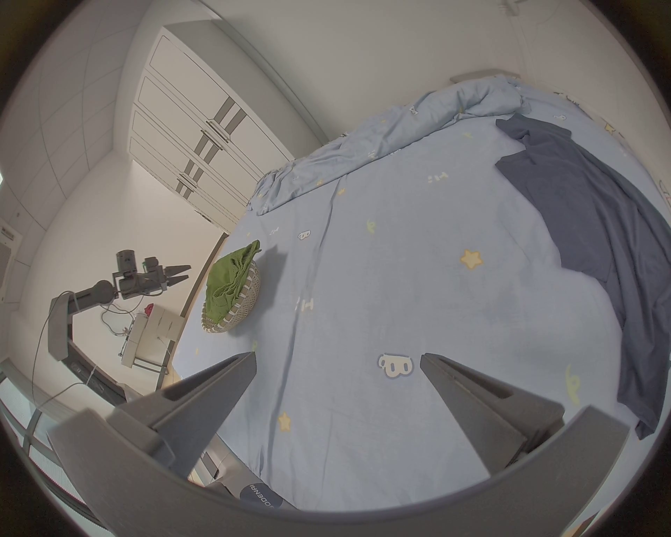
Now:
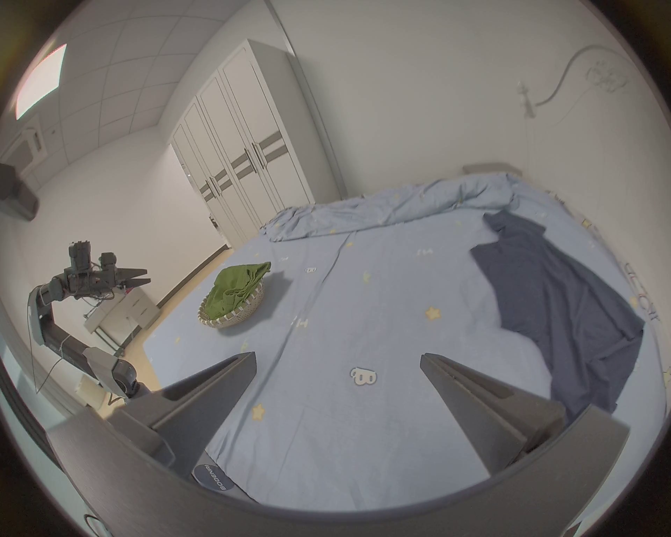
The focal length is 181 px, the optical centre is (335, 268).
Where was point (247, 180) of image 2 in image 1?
[216, 161]
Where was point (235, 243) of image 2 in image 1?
[229, 228]
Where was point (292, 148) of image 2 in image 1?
[251, 110]
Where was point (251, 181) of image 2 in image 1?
[220, 160]
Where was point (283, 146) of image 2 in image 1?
[240, 111]
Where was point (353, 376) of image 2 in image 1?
[383, 366]
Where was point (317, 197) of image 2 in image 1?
[295, 152]
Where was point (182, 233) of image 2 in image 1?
[178, 238]
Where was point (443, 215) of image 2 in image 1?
[446, 131]
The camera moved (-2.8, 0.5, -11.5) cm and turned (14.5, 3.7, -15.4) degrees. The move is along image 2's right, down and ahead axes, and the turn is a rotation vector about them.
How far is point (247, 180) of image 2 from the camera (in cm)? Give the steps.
In image 1: (216, 161)
Lens distortion: too large to triangulate
Estimated depth ≈ 152.2 cm
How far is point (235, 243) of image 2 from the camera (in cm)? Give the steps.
In image 1: (229, 228)
Lens distortion: too large to triangulate
Estimated depth ≈ 225.3 cm
